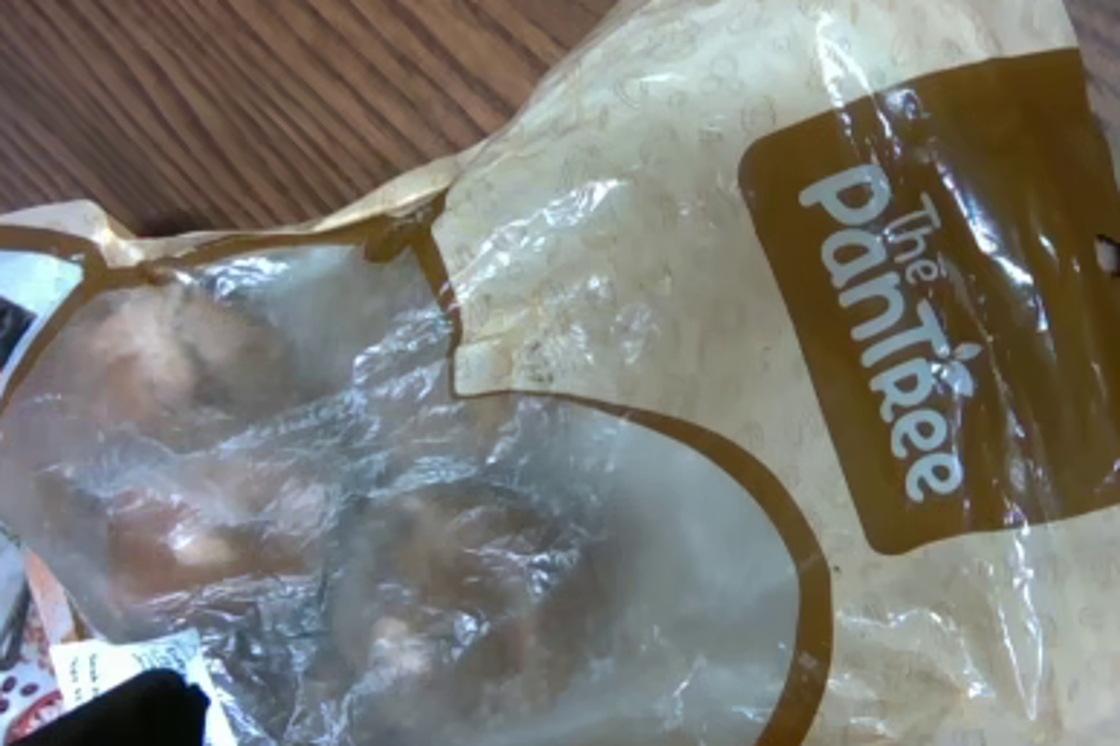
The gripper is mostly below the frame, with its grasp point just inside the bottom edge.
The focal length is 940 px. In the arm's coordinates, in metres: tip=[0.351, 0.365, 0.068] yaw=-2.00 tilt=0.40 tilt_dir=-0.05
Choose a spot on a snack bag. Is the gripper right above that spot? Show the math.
Snack bag: pixel (661, 475)
Spot straight below the gripper: (753, 587)
Offset right in the image ≈ -0.014 m
Offset up in the image ≈ 0.018 m
Image right, in the arm's axes = (cos(yaw), sin(yaw)) = (cos(-2.00), sin(-2.00)) = (-0.416, -0.909)
Image up, in the arm's axes = (-sin(yaw), cos(yaw)) = (0.909, -0.416)
Move = offset right * image right + offset up * image up = -0.014 * (-0.416, -0.909) + 0.018 * (0.909, -0.416) = (0.022, 0.005) m
Goal = tip + move = (0.351, 0.365) + (0.022, 0.005) = (0.373, 0.370) m
Length of the move = sqrt(0.022^2 + 0.005^2) = 0.023 m
Lined up (within 0.02 m)? 0.023 >= 0.02, so no
